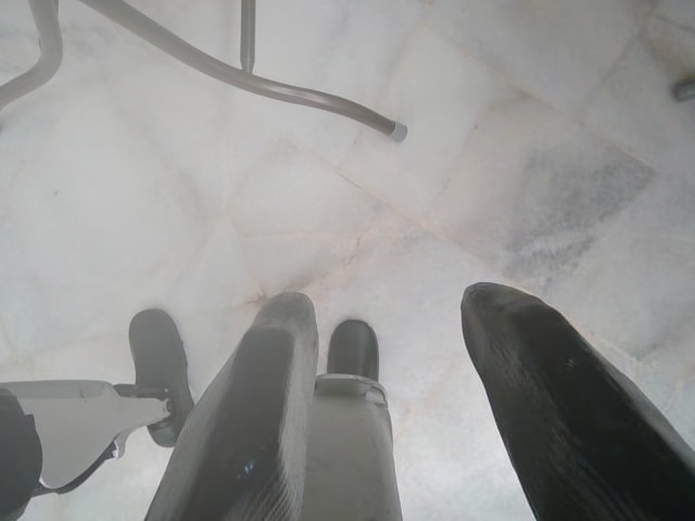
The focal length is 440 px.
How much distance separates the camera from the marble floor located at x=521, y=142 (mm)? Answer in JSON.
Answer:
{"result_mm": 645}
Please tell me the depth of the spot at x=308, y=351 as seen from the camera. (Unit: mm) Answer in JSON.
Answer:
{"result_mm": 90}
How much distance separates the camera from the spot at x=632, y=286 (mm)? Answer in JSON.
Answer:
{"result_mm": 626}
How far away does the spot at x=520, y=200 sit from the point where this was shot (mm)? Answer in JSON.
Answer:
{"result_mm": 639}
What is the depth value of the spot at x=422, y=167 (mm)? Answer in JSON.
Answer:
{"result_mm": 647}
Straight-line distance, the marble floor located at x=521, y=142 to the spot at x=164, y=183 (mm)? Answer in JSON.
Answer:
{"result_mm": 538}
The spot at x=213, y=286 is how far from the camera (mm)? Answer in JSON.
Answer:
{"result_mm": 649}
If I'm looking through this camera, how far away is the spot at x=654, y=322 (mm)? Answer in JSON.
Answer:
{"result_mm": 623}
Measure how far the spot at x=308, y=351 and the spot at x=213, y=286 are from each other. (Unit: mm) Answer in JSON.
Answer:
{"result_mm": 591}
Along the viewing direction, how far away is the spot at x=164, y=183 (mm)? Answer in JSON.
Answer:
{"result_mm": 664}
